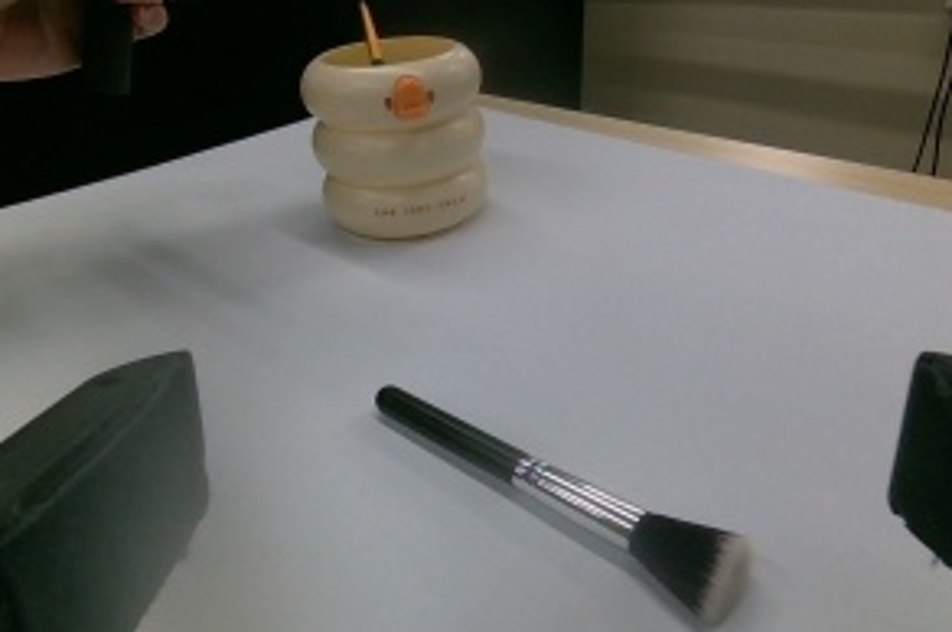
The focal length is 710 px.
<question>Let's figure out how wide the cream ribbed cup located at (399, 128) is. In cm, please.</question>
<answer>~9.6cm</answer>
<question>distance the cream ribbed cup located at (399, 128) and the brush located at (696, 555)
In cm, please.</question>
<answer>~27.1cm</answer>
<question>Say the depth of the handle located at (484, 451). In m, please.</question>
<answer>~0.243m</answer>
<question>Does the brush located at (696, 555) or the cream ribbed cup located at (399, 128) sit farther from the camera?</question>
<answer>the cream ribbed cup</answer>
